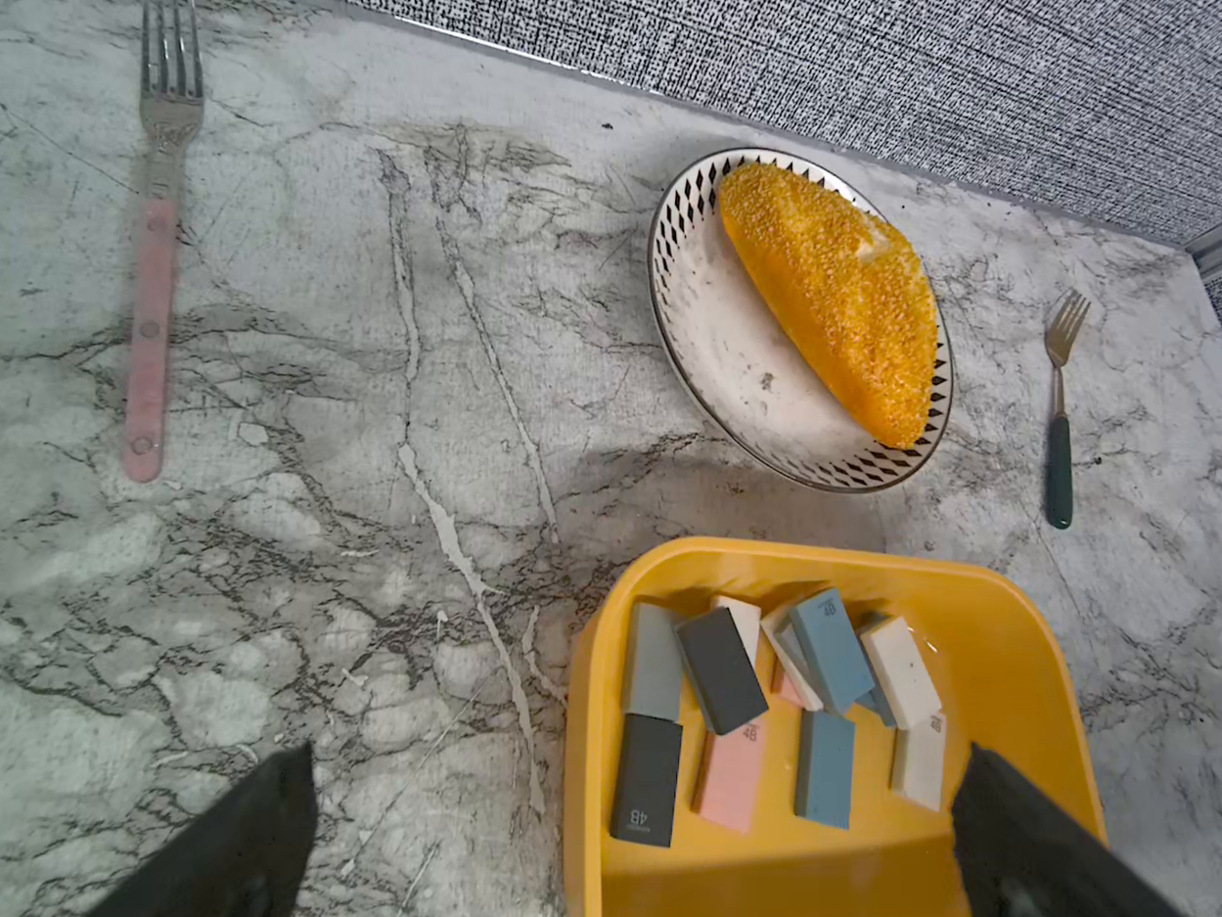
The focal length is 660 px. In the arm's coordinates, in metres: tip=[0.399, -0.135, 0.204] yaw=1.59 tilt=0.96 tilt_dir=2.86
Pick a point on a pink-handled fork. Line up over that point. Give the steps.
Pink-handled fork: pixel (152, 267)
Going straight down, the gripper lands at: (426, 749)
Offset right in the image ≈ -0.132 m
Offset up in the image ≈ 0.168 m
Image right, in the arm's axes = (cos(yaw), sin(yaw)) = (cos(1.59), sin(1.59)) = (-0.019, 1.000)
Image up, in the arm's axes = (-sin(yaw), cos(yaw)) = (-1.000, -0.019)
Move = offset right * image right + offset up * image up = -0.132 * (-0.019, 1.000) + 0.168 * (-1.000, -0.019) = (-0.165, -0.135) m
Target = tip + move = (0.399, -0.135) + (-0.165, -0.135) = (0.234, -0.270) m
Distance to move = sqrt((-0.165)^2 + (-0.135)^2) = 0.213 m
Already lined up (within 0.02 m)? 0.213 >= 0.02, so no
